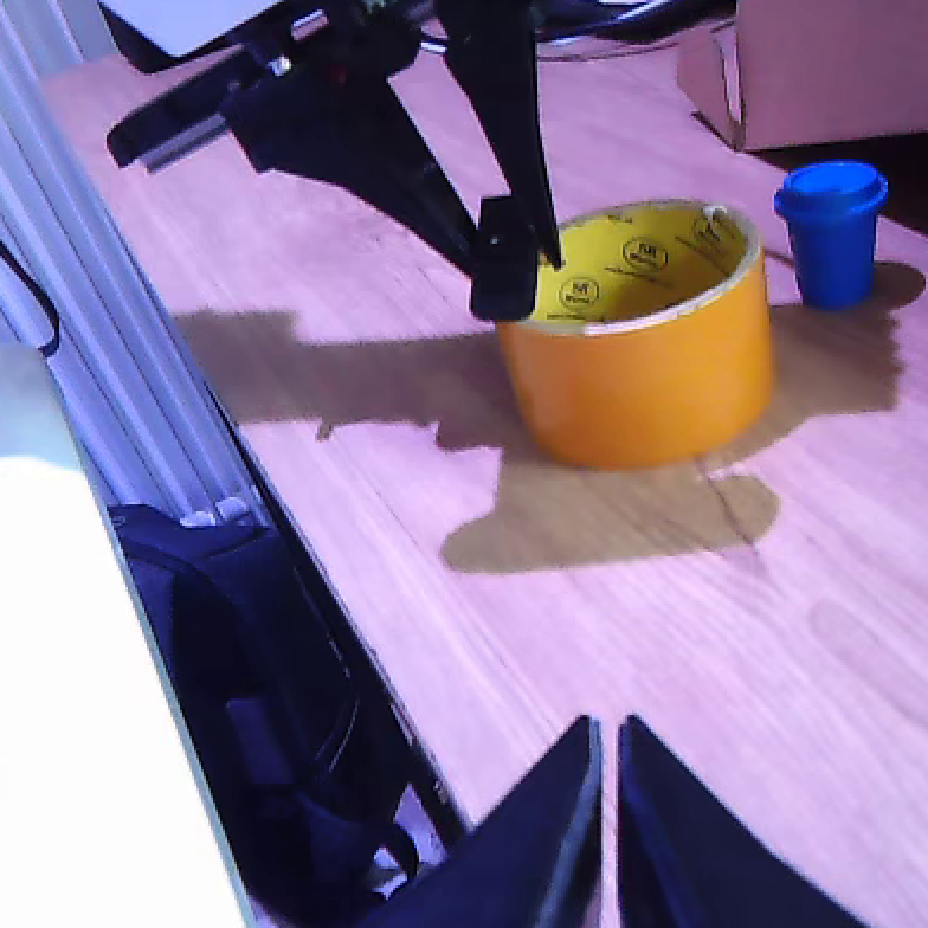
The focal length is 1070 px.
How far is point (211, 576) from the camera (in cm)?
92.9
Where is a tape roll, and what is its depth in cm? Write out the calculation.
Position in the image: (635, 332)
Edges: (503, 349), (769, 322)
Size in the image = sqrt((769 - 503)^2 + (349 - 322)^2) = 267 px
True size ≈ 8.0 cm
Depth = focal length * true size / size in the image = 1070 * 8.0 / 267 = 32.1 cm
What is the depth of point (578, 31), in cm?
67.8
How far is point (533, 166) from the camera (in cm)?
31.0
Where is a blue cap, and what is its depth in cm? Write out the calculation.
Position in the image: (836, 233)
Edges: (830, 162), (830, 308)
Size in the image = 308 - 162 = 146 px
True size ≈ 4.9 cm
Depth = focal length * true size / size in the image = 1070 * 4.9 / 146 = 35.9 cm
